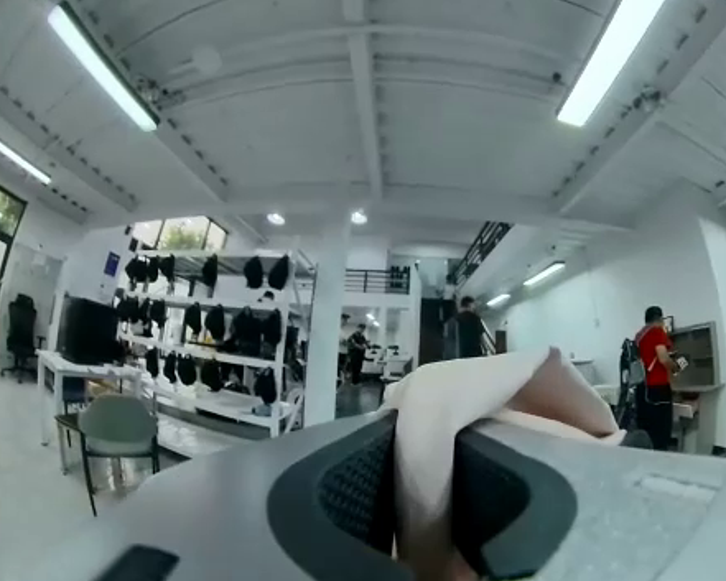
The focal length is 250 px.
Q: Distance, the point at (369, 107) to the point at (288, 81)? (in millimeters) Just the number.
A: 651
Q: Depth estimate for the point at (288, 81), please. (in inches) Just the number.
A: 59.4
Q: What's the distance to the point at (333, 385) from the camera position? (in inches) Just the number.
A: 87.0
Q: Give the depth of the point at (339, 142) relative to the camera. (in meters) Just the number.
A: 2.087
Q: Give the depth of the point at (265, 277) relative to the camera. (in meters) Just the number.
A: 2.062
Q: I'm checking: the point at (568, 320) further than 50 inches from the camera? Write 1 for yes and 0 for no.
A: 1
